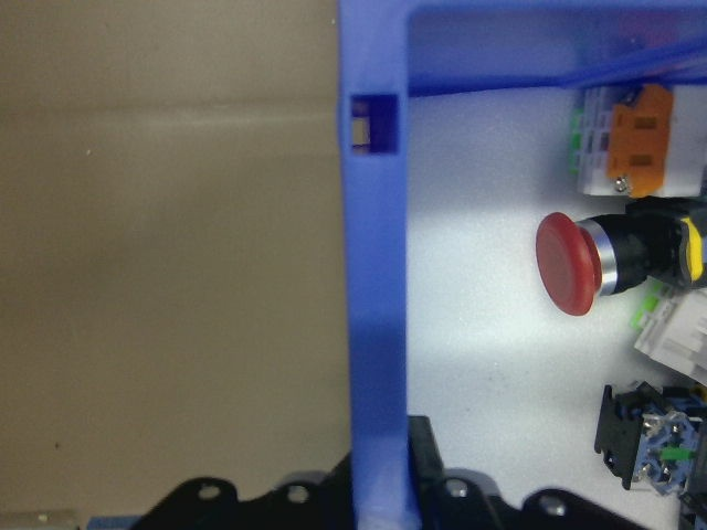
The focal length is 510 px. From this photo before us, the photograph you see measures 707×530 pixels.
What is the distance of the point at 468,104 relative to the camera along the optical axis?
236mm

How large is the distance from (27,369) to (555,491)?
273mm

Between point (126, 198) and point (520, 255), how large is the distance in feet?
0.649

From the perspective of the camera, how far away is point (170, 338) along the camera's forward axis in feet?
0.885

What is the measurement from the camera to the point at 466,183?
24.6 cm

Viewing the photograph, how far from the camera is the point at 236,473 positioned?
0.950ft

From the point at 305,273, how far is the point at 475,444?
0.136m

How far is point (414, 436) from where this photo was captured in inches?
5.59

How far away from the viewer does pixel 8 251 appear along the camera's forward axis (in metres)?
0.257

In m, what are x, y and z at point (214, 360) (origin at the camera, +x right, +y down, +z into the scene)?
(-0.077, 0.052, 0.273)

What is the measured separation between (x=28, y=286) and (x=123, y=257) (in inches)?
2.06

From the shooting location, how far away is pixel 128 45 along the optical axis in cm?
23.1

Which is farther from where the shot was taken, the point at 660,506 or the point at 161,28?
the point at 660,506

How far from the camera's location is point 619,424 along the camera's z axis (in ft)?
0.877

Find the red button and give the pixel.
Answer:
(569, 262)

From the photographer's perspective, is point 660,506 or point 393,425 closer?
point 393,425

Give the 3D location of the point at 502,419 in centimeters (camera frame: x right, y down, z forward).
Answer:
(8.0, 8.6, 28.2)

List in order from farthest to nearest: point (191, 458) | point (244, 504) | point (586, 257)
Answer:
point (191, 458) → point (586, 257) → point (244, 504)
